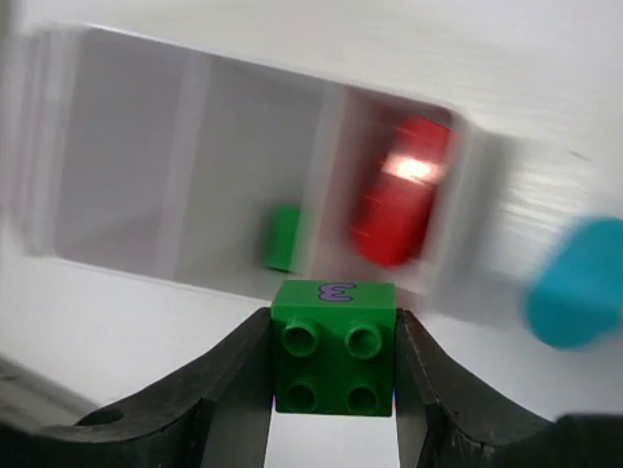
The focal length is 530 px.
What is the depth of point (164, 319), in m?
0.37
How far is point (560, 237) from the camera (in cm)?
26.0
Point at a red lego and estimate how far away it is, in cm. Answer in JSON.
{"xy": [389, 230], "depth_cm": 22.6}
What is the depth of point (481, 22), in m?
0.27
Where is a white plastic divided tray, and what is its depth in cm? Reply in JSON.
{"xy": [149, 156], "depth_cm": 24.9}
